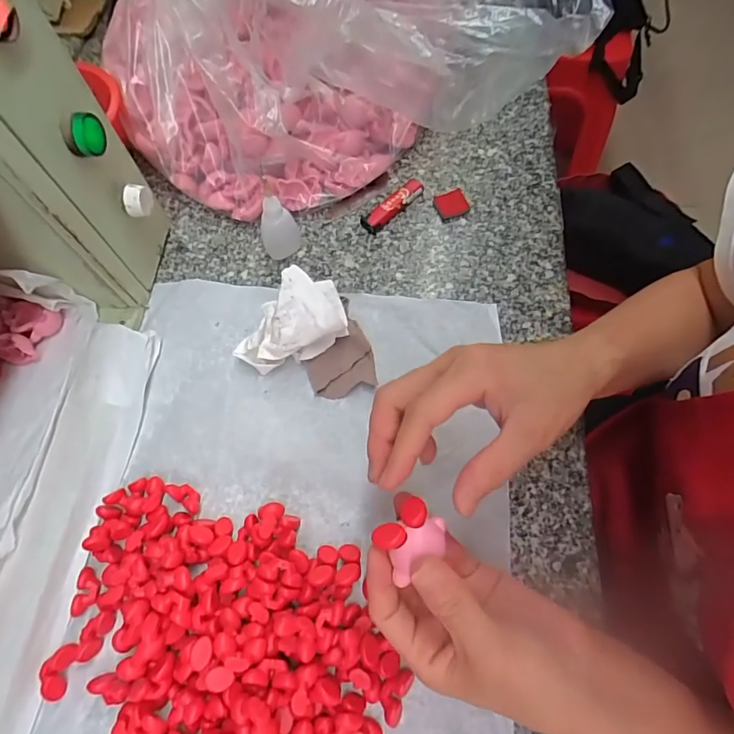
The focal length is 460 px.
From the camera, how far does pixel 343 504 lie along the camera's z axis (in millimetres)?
349

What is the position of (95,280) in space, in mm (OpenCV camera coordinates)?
(-224, -72, 382)

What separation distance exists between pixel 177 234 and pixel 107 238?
0.106 m

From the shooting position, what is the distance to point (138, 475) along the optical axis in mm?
366

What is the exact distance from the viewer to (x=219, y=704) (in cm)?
27.5

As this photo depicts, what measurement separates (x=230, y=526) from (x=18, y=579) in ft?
0.471

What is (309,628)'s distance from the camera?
28.5 centimetres

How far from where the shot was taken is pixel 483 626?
212 mm

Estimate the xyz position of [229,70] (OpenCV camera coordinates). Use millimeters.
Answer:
(-117, -253, 394)

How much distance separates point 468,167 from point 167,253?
32.4cm

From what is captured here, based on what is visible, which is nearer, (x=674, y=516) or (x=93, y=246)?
(x=674, y=516)

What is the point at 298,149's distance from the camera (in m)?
0.446

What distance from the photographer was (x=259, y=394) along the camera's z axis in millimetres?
391

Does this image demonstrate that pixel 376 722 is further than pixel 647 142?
No

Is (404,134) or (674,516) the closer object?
(674,516)

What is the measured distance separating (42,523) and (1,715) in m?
0.114

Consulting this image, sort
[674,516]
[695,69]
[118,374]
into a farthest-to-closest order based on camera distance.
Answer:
[695,69] > [118,374] > [674,516]

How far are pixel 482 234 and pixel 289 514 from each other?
31.3 cm

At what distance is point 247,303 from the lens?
1.404ft

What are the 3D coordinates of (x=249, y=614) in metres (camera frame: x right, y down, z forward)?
(-0.076, 0.159, 0.297)

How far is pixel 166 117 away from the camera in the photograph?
42.3cm

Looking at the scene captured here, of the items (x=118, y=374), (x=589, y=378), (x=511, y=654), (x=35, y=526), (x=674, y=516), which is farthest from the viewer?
(x=118, y=374)

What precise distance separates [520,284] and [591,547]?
0.745 ft
